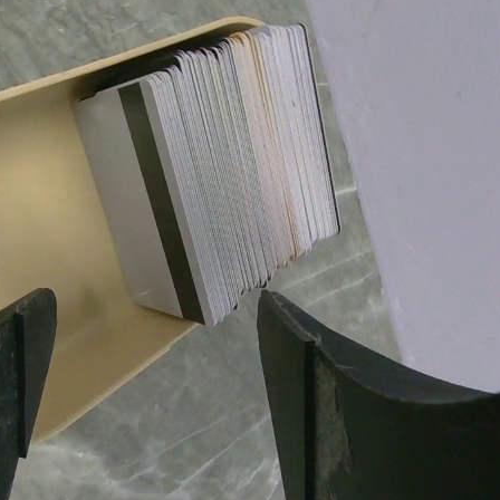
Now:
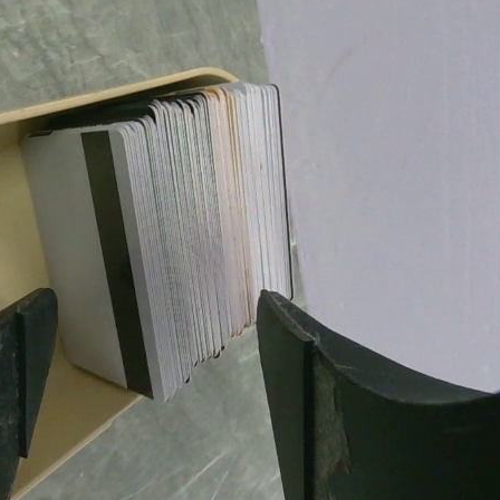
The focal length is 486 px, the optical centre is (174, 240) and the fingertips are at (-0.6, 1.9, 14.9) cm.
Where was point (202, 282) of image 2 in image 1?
[243, 219]
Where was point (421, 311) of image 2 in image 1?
[495, 243]
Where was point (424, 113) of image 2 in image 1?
[477, 35]
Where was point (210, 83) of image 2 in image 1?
[237, 30]
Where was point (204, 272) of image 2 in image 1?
[244, 209]
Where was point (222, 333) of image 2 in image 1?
[267, 265]
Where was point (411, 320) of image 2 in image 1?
[485, 254]
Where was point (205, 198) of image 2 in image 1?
[238, 138]
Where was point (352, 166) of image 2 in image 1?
[405, 101]
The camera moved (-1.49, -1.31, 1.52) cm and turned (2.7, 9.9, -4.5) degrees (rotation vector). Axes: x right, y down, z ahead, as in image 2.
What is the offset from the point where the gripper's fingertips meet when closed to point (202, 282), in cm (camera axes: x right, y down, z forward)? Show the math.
Same point in image 1: (243, 219)
Lens distortion: small
Without the rotation = (243, 219) rotated by (-2.7, -9.9, 4.5) degrees = (159, 244)
Disparity in x = 159 − 202 = -43 px
Pixels from centre = 159 − 174 = -15 px
Depth = (focal length × move right − pixels from centre × move ahead) ÷ disparity = (486 × (-1.49) − (-15) × 1.52) ÷ (-43) = (-724.14 − (-22.8)) ÷ (-43) = -701.34 ÷ (-43) = 16.3 cm
Right of the camera = (x − centre x) × depth ÷ focal length = (202 − 174) × 16.3 ÷ 486 = 0.9 cm
Down from the camera = (y − centre y) × depth ÷ focal length = (282 − 240) × 16.3 ÷ 486 = 1.4 cm
From the fingertips = (right, down, depth) − fingertips = (0.9, 1.4, 16.3) − (-0.6, 1.9, 14.9) = (1.5, -0.5, 1.4) cm
Would closing now pinch that exact spot? maybe
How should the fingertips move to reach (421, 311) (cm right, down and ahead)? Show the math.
Same point in image 1: (495, 243)
Lens distortion: small
Without the rotation = (495, 243) rotated by (-2.7, -9.9, 4.5) degrees = (384, 285)
Disparity in x = 384 − 421 = -37 px
Pixels from centre = 384 − 174 = 210 px
Depth = (focal length × move right − pixels from centre × move ahead) ÷ disparity = (486 × (-1.49) − 210 × 1.52) ÷ (-37) = (-724.14 − 319.2) ÷ (-37) = -1043.34 ÷ (-37) = 28.2 cm
Right of the camera = (x − centre x) × depth ÷ focal length = (421 − 174) × 28.2 ÷ 486 = 14.3 cm
Down from the camera = (y − centre y) × depth ÷ focal length = (311 − 240) × 28.2 ÷ 486 = 4.1 cm
From the fingertips = (right, down, depth) − fingertips = (14.3, 4.1, 28.2) − (-0.6, 1.9, 14.9) = (14.9, 2.2, 13.3) cm
Would closing now pinch that exact spot? no
